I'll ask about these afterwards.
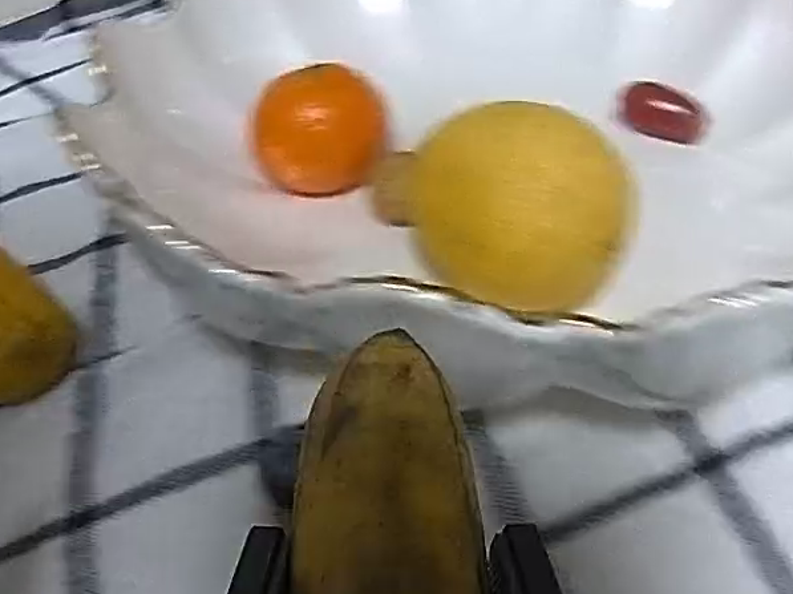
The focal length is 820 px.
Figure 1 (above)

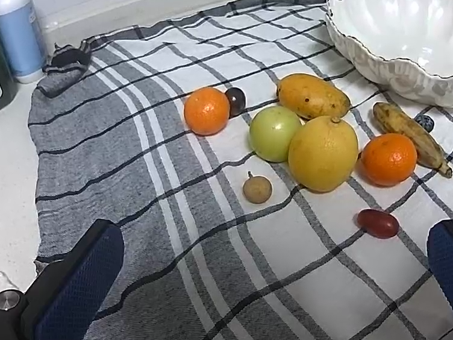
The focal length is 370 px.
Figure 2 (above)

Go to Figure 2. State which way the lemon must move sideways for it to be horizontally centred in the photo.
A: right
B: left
B
